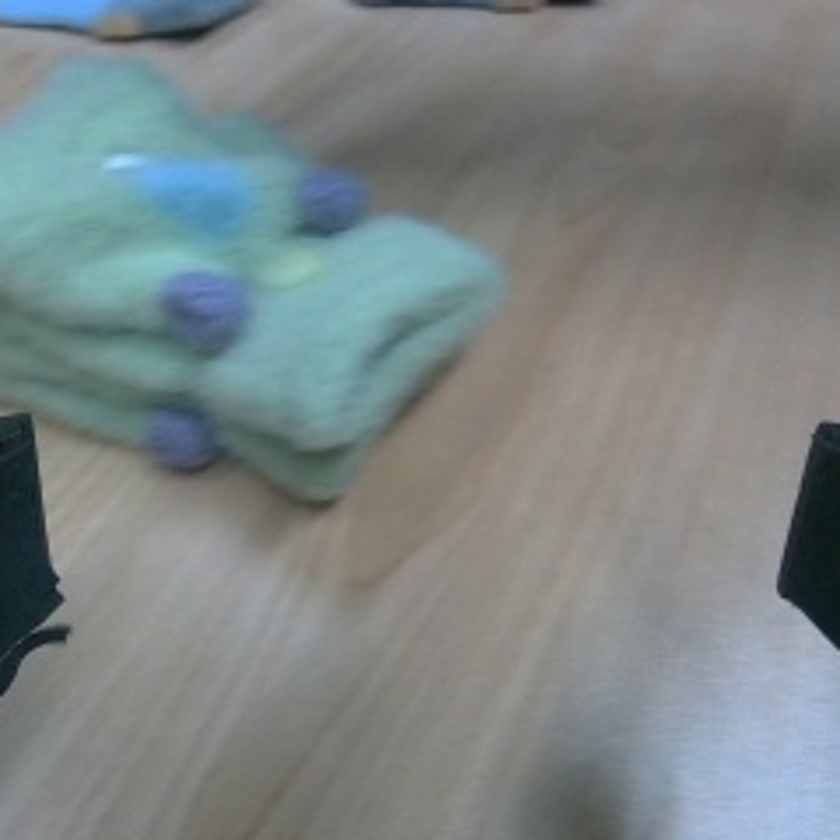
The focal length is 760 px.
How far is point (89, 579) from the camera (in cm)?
14.4
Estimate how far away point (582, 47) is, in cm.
29.2
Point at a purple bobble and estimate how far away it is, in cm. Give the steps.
Pixel: (204, 299)
Edge pixels: (166, 313), (246, 313)
Apparent size = 246 − 166 = 80 px
Physical size ≈ 1.5 cm
Distance from the camera = focal length × physical size / apparent size = 760 × 1.5 / 80 = 14.2 cm
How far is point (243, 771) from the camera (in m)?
0.121
